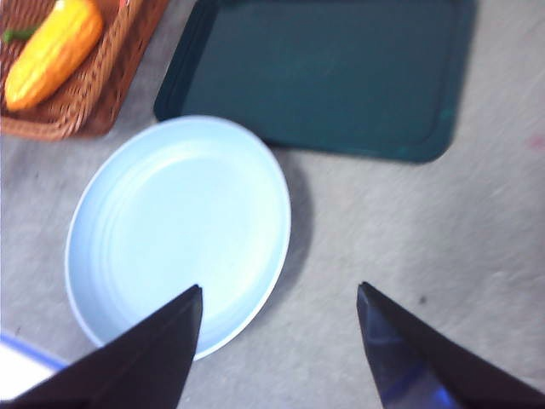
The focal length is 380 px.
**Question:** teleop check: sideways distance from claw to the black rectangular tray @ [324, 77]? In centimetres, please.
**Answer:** Should be 3.7 cm right.

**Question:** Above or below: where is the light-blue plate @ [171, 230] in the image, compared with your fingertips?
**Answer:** In the image, the light-blue plate @ [171, 230] is above the fingertips.

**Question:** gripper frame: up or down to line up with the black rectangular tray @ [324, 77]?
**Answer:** You'd move up.

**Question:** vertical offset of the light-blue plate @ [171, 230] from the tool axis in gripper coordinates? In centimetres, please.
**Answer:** The gripper should go 6.8 cm down.

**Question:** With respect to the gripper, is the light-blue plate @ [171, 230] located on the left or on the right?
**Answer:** Should be left.

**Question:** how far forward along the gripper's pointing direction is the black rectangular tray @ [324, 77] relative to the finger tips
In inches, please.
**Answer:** 9.3 in.

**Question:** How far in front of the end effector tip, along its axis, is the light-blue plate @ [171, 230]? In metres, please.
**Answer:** 0.193 m ahead.

